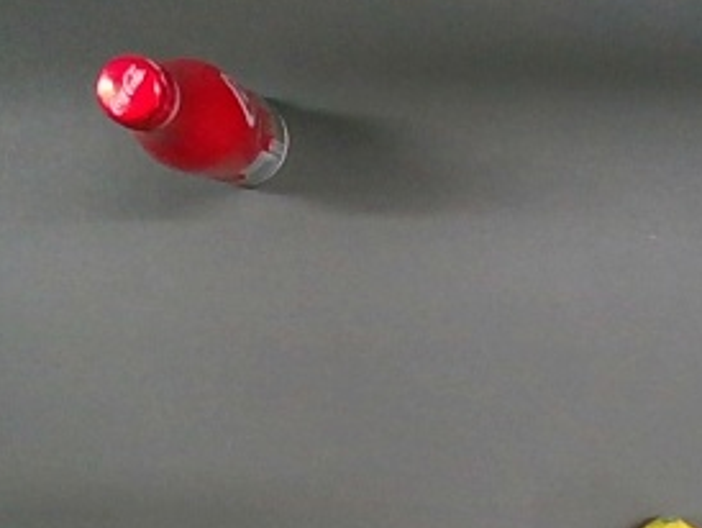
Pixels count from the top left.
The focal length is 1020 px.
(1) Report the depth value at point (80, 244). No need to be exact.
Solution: 62 cm
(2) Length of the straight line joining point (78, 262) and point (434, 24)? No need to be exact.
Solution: 25 cm
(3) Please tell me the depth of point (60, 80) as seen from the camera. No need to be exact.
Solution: 62 cm
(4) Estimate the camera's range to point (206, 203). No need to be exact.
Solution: 61 cm
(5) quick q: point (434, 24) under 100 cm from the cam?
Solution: Yes
